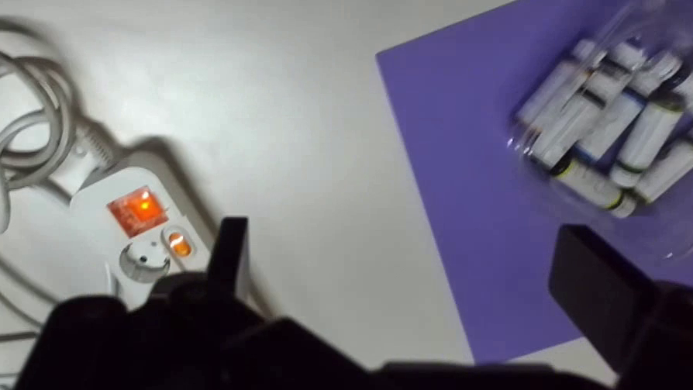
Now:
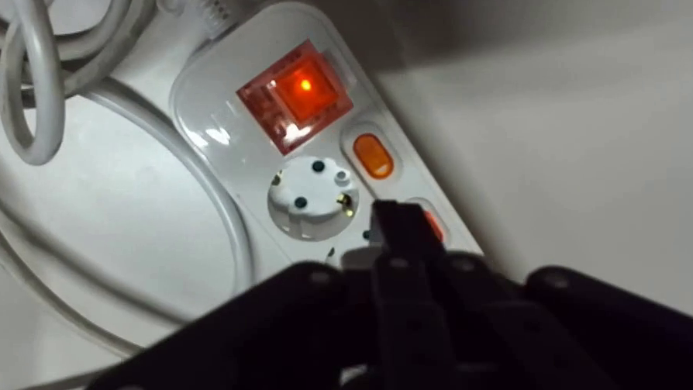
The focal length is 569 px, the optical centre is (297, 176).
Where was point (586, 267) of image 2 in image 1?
[317, 311]
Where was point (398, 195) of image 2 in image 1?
[193, 265]
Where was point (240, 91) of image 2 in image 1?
[108, 205]
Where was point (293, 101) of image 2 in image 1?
[137, 213]
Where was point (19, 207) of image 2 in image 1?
out of view
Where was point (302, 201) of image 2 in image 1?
[144, 258]
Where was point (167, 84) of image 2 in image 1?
[76, 183]
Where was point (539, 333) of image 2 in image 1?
on the gripper
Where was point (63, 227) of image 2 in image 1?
[7, 250]
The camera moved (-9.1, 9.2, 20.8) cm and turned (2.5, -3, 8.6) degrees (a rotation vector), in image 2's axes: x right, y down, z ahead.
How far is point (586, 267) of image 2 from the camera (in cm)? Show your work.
Same point in image 1: (317, 311)
Lens distortion: small
Without the rotation = (317, 311) rotated by (-2.5, 3, -8.6) degrees = (369, 331)
Disparity in x = 369 - 586 = -217 px
Pixels from centre = 369 - 297 = 72 px
Depth = (focal length * move right - pixels from centre * move ahead) / disparity = (569 * (-9.1) - 72 * 20.8) / (-217) = (-5177.9 - 1497.6) / (-217) = -6675.5 / (-217) = 30.8 cm
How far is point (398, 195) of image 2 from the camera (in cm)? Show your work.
Same point in image 1: (193, 265)
Lens distortion: small
Without the rotation = (193, 265) rotated by (-2.5, 3, -8.6) degrees = (239, 302)
Disparity in x = 239 - 398 = -159 px
Pixels from centre = 239 - 297 = -58 px
Depth = (focal length * move right - pixels from centre * move ahead) / disparity = (569 * (-9.1) - (-58) * 20.8) / (-159) = (-5177.9 - (-1206.4)) / (-159) = -3971.5 / (-159) = 25.0 cm
